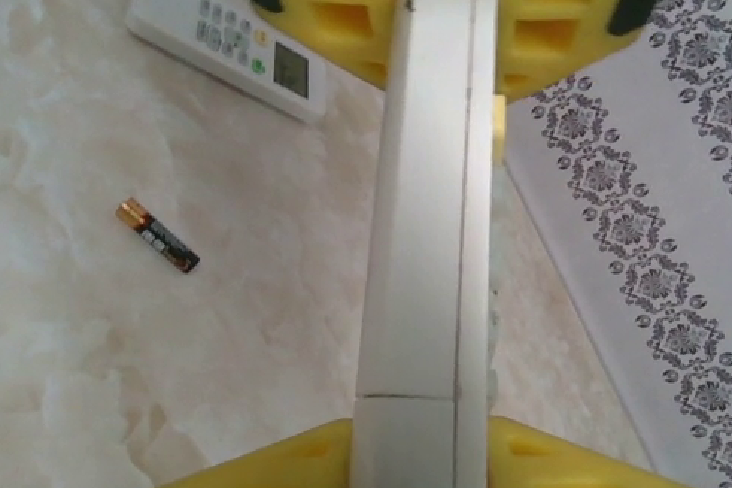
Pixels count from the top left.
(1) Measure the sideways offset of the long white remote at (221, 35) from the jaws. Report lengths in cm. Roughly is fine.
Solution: 12 cm to the left.
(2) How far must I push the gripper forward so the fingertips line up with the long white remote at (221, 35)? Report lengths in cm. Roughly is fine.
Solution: 30 cm.
